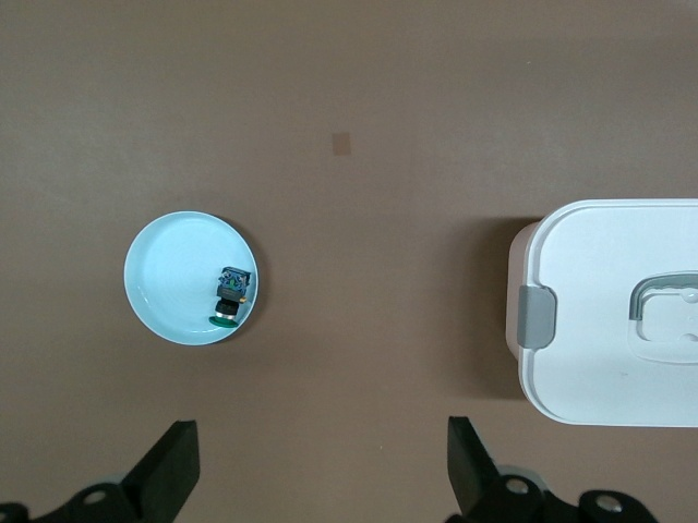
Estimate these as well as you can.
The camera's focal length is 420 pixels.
Does the blue plate or the white box sit farther from the camera?
A: the blue plate
B: the white box
A

Hey, how wide's the blue plate?
A: 7.3 inches
B: 13.5 inches
C: 3.9 inches
A

